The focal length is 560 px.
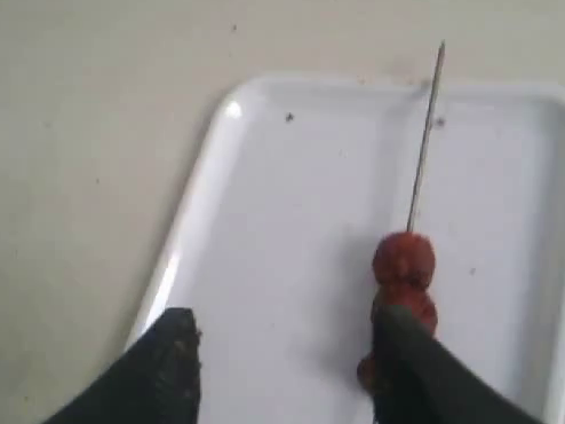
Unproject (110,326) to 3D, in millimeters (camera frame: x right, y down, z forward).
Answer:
(-92, 60, 304)

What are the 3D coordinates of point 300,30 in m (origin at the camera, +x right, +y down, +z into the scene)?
(0.011, -0.108, 0.334)

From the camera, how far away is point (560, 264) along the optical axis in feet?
0.758

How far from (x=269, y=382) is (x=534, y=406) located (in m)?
0.110

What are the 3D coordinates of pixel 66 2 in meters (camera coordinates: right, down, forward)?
(-0.164, -0.159, 0.428)

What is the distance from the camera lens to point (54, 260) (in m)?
0.334

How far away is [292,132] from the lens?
30.7 centimetres

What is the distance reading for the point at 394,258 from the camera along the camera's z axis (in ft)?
0.768

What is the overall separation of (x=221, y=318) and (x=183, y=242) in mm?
46

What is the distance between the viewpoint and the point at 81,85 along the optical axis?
385 millimetres

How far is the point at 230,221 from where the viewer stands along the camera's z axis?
300mm

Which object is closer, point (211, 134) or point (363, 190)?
point (363, 190)

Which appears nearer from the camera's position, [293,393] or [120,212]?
[293,393]

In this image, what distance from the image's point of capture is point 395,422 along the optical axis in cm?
10.2

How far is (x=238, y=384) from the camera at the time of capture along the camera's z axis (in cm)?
26.5

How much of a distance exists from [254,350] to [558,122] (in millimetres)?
174

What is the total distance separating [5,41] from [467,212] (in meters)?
0.373

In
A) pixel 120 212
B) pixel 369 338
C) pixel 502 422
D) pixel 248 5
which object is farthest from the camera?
pixel 248 5

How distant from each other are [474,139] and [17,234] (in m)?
0.273

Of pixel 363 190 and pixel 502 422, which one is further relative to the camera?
pixel 363 190

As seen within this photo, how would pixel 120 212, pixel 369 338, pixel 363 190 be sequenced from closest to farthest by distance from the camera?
pixel 369 338 → pixel 363 190 → pixel 120 212

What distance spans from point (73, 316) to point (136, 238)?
54 mm

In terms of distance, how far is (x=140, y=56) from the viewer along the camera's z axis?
375 mm
